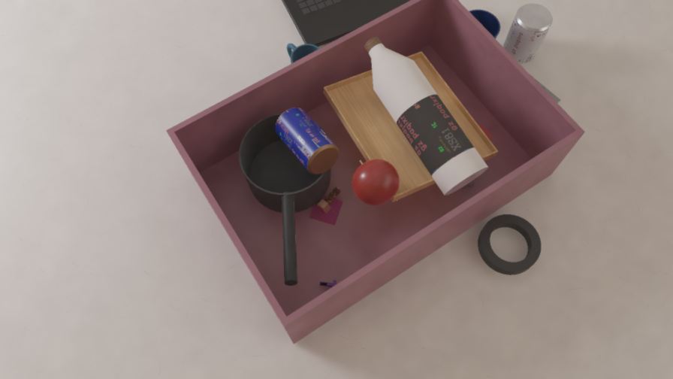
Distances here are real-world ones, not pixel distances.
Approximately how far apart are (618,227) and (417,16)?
0.565 m

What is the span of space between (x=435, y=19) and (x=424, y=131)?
33.9 centimetres

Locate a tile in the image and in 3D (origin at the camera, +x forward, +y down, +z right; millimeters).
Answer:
[327, 216], at (1067, 51, -17)

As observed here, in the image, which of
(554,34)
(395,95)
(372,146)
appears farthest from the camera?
(554,34)

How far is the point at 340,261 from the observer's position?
1033mm

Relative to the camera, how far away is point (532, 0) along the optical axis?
128.6cm

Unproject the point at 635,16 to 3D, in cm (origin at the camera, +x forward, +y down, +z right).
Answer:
(126.2, -39.3, 68.0)

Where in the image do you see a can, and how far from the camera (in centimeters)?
(528, 31), 112.2 centimeters

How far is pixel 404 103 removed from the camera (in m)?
0.955

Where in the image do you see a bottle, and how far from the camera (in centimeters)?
(424,119), 94.2 centimeters

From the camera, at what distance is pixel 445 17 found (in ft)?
3.679

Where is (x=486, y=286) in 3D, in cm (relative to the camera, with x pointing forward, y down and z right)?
(101.3, 17.8, 27.4)

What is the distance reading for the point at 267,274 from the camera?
102.5 centimetres

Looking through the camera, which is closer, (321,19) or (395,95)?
(395,95)

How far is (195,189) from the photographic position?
3.610 ft

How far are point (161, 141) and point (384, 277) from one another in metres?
0.544

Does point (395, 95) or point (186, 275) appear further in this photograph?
point (186, 275)

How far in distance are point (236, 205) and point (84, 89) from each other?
44.6cm

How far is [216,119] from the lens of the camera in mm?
1002

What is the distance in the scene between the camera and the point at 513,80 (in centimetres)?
103.1
